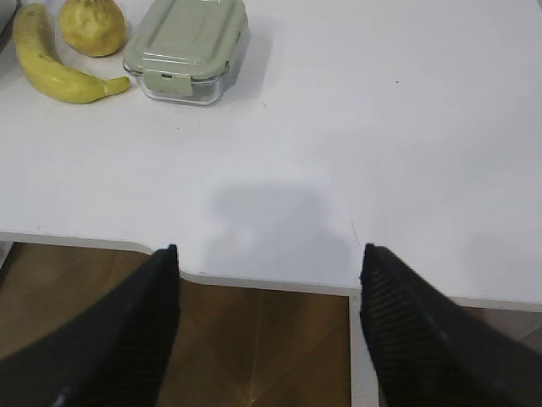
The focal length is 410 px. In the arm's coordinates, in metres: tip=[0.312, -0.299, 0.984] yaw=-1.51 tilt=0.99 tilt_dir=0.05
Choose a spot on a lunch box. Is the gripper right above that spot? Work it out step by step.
Lunch box: at (187, 47)
Going straight down, the gripper lands at: (260, 379)
Gap right in the picture ≈ -0.069 m
Gap up in the picture ≈ 0.288 m
Picture right, in the arm's axes = (cos(yaw), sin(yaw)) = (cos(-1.51), sin(-1.51)) = (0.061, -0.998)
Picture up, in the arm's axes = (-sin(yaw), cos(yaw)) = (0.998, 0.061)
Move = gap right × picture right + gap up × picture up = -0.069 × (0.061, -0.998) + 0.288 × (0.998, 0.061) = (0.283, 0.086) m
New position = tip + move = (0.312, -0.299) + (0.283, 0.086) = (0.595, -0.213) m
Distance to move = √(0.283² + 0.086²) = 0.296 m
Lined up (within 0.02 m)? 0.296 ≥ 0.02, so no
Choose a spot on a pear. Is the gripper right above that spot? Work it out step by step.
Pear: at (91, 25)
Going straight down, the gripper lands at: (260, 379)
Gap right in the picture ≈ -0.176 m
Gap up in the picture ≈ 0.341 m
Picture right, in the arm's axes = (cos(yaw), sin(yaw)) = (cos(-1.51), sin(-1.51)) = (0.061, -0.998)
Picture up, in the arm's axes = (-sin(yaw), cos(yaw)) = (0.998, 0.061)
Move = gap right × picture right + gap up × picture up = -0.176 × (0.061, -0.998) + 0.341 × (0.998, 0.061) = (0.330, 0.196) m
New position = tip + move = (0.312, -0.299) + (0.330, 0.196) = (0.642, -0.103) m
Distance to move = √(0.330² + 0.196²) = 0.384 m
Lined up (within 0.02 m)? 0.384 ≥ 0.02, so no
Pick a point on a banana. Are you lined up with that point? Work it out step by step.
Banana: at (55, 64)
Going straight down, the gripper lands at: (260, 379)
Gap right in the picture ≈ -0.205 m
Gap up in the picture ≈ 0.293 m
Picture right, in the arm's axes = (cos(yaw), sin(yaw)) = (cos(-1.51), sin(-1.51)) = (0.061, -0.998)
Picture up, in the arm's axes = (-sin(yaw), cos(yaw)) = (0.998, 0.061)
Move = gap right × picture right + gap up × picture up = -0.205 × (0.061, -0.998) + 0.293 × (0.998, 0.061) = (0.280, 0.222) m
New position = tip + move = (0.312, -0.299) + (0.280, 0.222) = (0.592, -0.077) m
Distance to move = √(0.280² + 0.222²) = 0.357 m
Lined up (within 0.02 m)? 0.357 ≥ 0.02, so no
